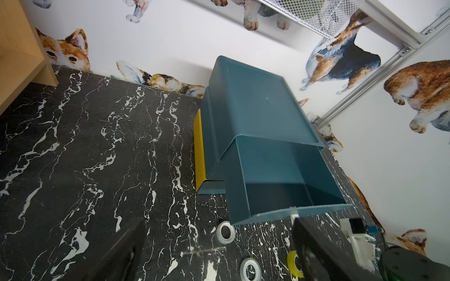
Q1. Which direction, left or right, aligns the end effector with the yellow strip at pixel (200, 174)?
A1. To grasp the yellow strip at pixel (200, 174), the jaws have to slide left.

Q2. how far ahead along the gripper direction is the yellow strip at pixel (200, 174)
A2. Ignoring sideways offset, the yellow strip at pixel (200, 174) is ahead of the fingertips along the gripper's pointing direction by 222 millimetres.

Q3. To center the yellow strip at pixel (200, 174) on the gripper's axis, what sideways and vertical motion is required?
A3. The in-plane displacement from the gripper axis to the yellow strip at pixel (200, 174) amounts to 44 millimetres to the left and 143 millimetres down.

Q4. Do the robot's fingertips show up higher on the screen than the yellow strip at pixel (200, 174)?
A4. No.

